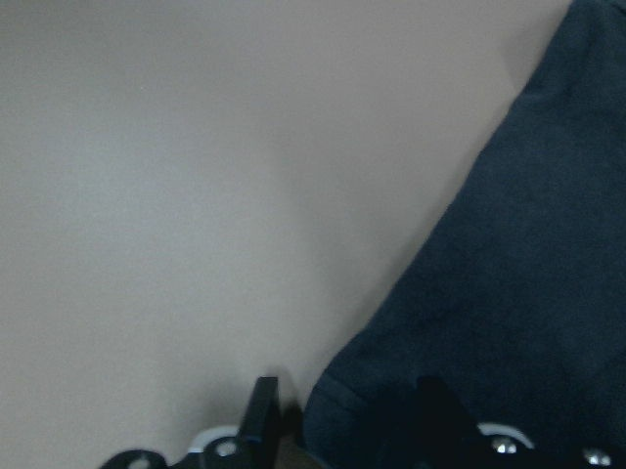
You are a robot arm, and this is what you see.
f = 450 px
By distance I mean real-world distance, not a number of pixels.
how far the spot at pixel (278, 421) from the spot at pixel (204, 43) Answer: I'd say 17.4 cm.
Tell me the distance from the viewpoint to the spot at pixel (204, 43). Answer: Looks like 21.9 cm.
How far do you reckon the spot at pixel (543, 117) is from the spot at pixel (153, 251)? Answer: Approximately 18.8 cm.
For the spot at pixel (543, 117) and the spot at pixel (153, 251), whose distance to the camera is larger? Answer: The spot at pixel (543, 117) is further.
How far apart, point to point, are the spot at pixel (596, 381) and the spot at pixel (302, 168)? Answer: They're about 14.7 cm apart.
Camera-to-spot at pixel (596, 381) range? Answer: It's roughly 17.9 cm from the lens.
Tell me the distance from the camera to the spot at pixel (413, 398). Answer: 16.8 cm.
